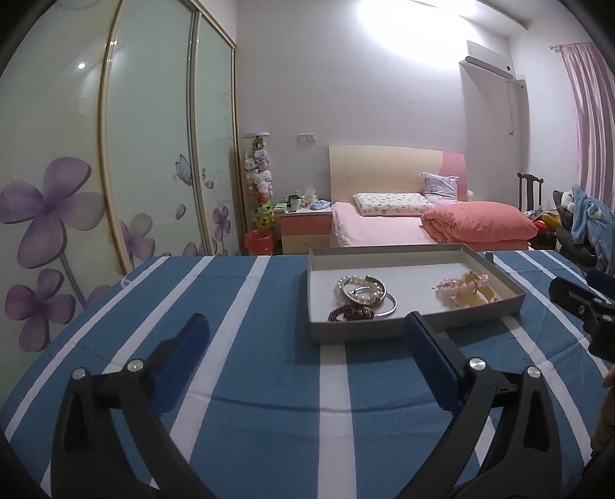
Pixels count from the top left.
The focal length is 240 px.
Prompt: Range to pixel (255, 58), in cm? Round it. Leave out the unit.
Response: 173

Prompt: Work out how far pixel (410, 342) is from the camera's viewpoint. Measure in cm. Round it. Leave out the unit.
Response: 10

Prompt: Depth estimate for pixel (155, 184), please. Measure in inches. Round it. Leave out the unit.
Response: 39

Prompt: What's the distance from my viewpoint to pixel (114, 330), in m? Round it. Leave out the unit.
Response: 0.25

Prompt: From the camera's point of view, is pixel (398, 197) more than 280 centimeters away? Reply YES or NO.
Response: NO

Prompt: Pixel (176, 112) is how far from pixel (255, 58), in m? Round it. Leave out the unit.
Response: 1.32

